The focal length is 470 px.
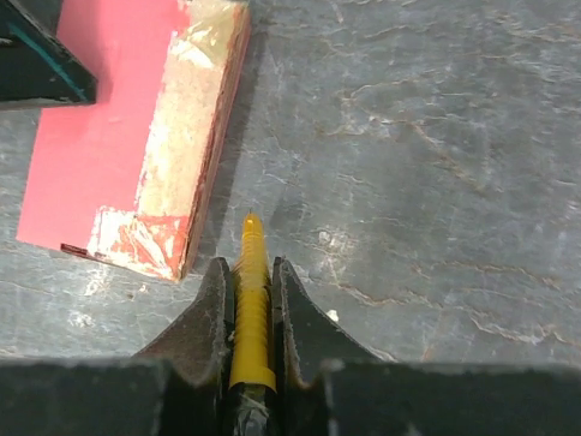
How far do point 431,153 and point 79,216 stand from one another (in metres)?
0.17

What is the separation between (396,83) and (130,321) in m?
0.18

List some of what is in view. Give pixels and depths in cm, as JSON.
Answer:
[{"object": "yellow knife", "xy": [250, 275], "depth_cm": 13.4}]

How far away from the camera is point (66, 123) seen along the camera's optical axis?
0.671 feet

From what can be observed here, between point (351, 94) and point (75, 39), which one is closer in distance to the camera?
point (75, 39)

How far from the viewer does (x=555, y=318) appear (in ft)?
0.81

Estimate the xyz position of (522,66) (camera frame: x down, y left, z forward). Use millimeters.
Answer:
(-73, -112, 232)

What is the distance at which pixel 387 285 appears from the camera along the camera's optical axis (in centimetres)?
24.2

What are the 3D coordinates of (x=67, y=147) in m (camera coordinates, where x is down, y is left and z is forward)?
(-0.032, 0.101, 0.206)

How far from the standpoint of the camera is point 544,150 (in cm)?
23.7

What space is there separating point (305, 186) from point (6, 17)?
0.474 ft

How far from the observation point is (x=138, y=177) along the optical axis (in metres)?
0.21

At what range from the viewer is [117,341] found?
0.795 feet

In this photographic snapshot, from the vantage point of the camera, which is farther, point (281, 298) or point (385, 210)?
point (385, 210)

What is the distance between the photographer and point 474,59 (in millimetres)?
231

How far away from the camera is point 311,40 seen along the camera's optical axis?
0.749 feet

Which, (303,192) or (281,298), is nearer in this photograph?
(281,298)

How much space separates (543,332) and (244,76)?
0.20 m
